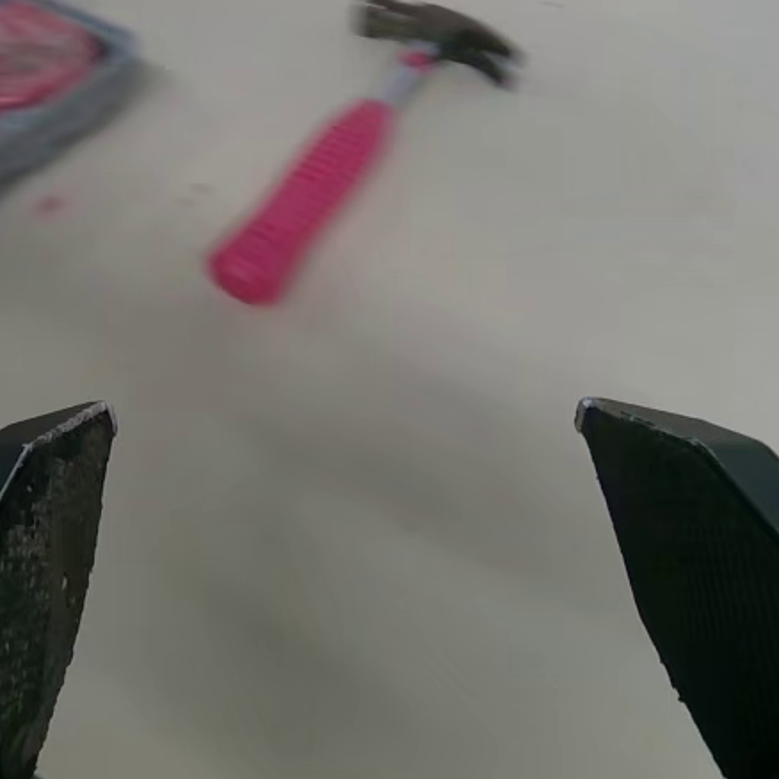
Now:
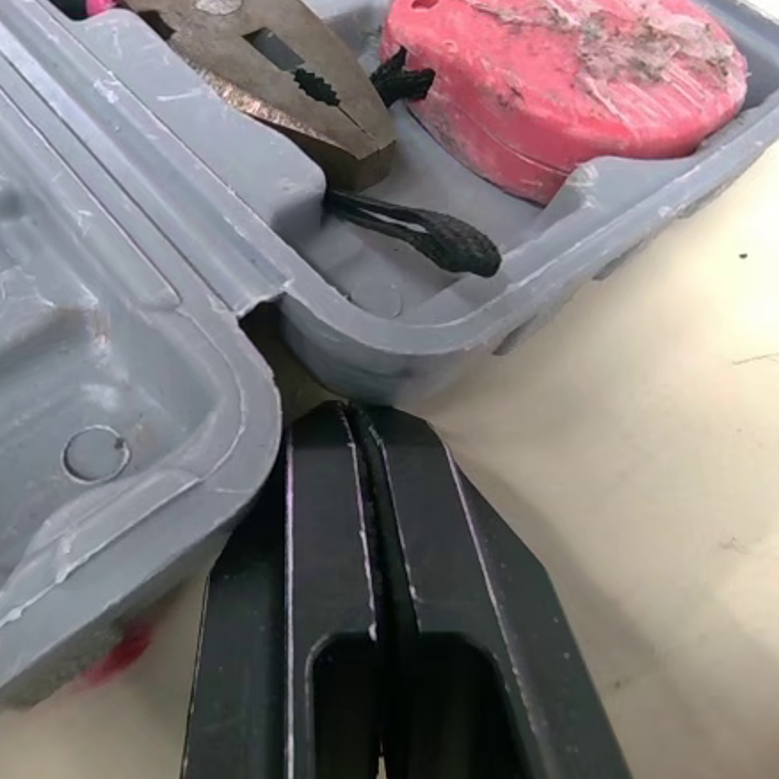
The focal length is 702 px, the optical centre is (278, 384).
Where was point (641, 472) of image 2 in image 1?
[167, 130]
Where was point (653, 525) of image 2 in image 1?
[171, 143]
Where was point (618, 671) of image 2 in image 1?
[156, 182]
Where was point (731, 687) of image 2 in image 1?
[198, 177]
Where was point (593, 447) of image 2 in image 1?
[147, 127]
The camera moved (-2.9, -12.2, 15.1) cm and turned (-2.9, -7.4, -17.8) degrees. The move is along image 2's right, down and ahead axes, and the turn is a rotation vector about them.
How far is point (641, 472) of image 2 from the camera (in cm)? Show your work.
Same point in image 1: (167, 130)
Lens distortion: small
Without the rotation = (167, 130) rotated by (2.9, 7.4, 17.8) degrees = (345, 83)
Parallax in y = 83 - 472 = -389 px
Pixels from centre = 83 - 384 = -301 px
Depth = (focal length * move down - pixels from centre * move ahead) / parallax = (702 * (-12.2) - (-301) * 15.1) / (-389) = (-8564.4 - (-4545.1)) / (-389) = -4019.3 / (-389) = 10.3 cm
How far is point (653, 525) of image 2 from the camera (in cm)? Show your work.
Same point in image 1: (171, 143)
Lens distortion: small
Without the rotation = (171, 143) rotated by (2.9, 7.4, 17.8) degrees = (345, 97)
Parallax in y = 97 - 525 = -428 px
Pixels from centre = 97 - 384 = -287 px
Depth = (focal length * move down - pixels from centre * move ahead) / parallax = (702 * (-12.2) - (-287) * 15.1) / (-428) = (-8564.4 - (-4333.7)) / (-428) = -4230.7 / (-428) = 9.9 cm
